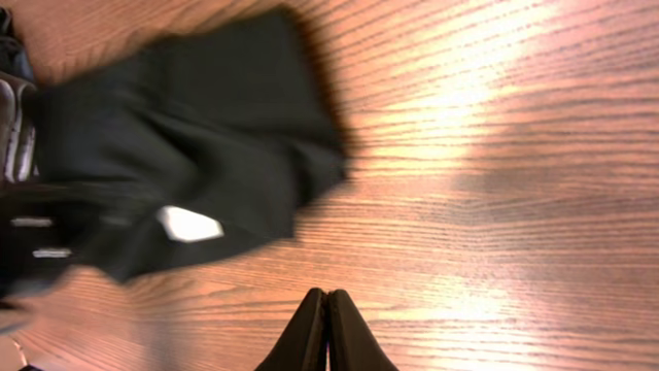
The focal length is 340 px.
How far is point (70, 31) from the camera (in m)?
0.390
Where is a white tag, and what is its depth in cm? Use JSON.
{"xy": [191, 227], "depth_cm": 35.4}
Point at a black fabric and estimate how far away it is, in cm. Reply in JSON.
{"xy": [196, 122], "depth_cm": 31.6}
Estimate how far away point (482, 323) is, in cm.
25.1
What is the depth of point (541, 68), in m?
0.198
